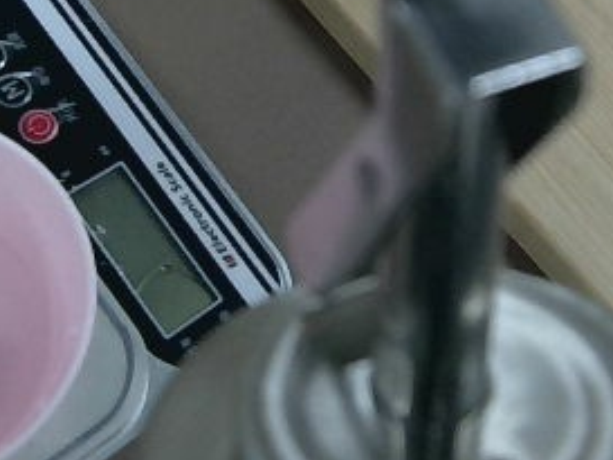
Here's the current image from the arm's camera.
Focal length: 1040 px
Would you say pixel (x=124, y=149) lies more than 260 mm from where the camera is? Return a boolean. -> true
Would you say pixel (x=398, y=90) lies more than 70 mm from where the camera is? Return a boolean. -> true
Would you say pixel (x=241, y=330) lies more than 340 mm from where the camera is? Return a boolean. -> false
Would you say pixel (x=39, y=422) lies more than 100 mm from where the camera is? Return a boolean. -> true
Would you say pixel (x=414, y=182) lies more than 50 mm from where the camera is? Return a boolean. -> true
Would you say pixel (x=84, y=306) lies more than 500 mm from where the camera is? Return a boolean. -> false
